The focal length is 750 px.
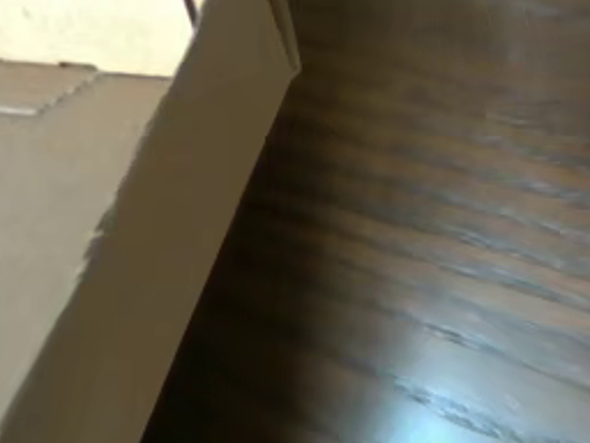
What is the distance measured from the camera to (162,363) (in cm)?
13.3

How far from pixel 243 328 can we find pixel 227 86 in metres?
0.071

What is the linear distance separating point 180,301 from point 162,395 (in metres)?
0.070

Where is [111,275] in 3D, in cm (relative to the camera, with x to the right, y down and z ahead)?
(-2.8, 0.8, 11.1)

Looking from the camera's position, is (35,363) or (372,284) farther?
(372,284)

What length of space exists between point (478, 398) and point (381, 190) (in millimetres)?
51

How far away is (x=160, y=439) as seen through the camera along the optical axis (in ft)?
0.649

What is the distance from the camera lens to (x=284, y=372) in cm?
18.2

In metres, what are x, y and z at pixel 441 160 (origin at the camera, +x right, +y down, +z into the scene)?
(0.031, -0.013, 0.164)

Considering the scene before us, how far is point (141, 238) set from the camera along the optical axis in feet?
0.385

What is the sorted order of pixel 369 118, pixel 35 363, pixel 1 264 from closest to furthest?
pixel 35 363 < pixel 1 264 < pixel 369 118

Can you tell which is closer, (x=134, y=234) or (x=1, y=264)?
(x=134, y=234)

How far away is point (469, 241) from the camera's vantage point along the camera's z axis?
163 mm

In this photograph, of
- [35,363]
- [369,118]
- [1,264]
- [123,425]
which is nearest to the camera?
[35,363]

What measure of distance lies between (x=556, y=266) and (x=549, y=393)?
2.7 cm

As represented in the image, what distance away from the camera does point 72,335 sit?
104 millimetres

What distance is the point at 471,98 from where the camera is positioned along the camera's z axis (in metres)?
0.160

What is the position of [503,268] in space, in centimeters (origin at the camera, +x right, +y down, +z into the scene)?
(4.4, 1.0, 16.1)

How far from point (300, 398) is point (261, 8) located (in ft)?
0.301

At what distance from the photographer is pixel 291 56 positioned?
0.534 feet

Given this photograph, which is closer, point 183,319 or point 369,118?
point 183,319

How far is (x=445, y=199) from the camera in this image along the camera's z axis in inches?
6.46

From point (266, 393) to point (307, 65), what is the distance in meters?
0.080
